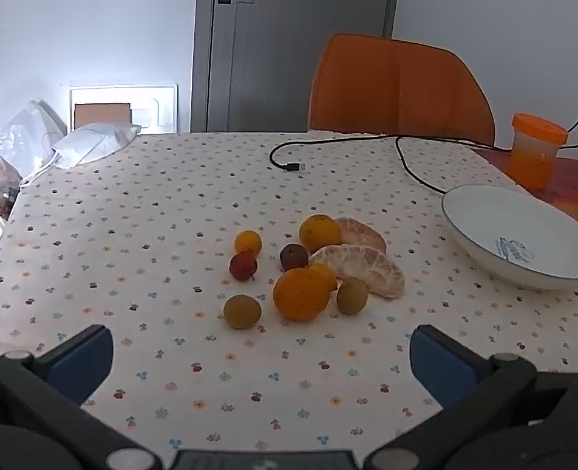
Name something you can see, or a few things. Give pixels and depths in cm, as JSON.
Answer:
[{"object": "brownish-green round fruit", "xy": [242, 310], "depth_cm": 32.8}, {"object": "small orange fruit", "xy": [248, 242], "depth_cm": 40.8}, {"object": "mid-sized orange", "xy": [319, 233], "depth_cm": 42.3}]

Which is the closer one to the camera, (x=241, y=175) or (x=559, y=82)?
(x=241, y=175)

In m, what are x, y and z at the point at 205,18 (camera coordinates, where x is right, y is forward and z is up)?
(-0.330, 1.658, 0.872)

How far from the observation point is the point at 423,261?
446 mm

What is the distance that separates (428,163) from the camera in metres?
0.69

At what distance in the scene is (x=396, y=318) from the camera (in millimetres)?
364

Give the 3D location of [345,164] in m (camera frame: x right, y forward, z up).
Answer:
(0.082, 0.652, 0.102)

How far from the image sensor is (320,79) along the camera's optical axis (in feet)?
2.91

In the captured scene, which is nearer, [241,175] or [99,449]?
[99,449]

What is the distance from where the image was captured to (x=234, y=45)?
175.0cm

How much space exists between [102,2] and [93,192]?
1.44 m

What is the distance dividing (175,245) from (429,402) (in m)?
0.27

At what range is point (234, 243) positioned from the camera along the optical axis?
41.3 centimetres

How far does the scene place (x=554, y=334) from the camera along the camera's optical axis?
1.183 ft

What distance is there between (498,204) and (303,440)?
16.26 inches

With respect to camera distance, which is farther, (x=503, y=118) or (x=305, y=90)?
(x=305, y=90)

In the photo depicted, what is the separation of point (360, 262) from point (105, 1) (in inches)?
65.14

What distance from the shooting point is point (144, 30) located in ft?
5.32
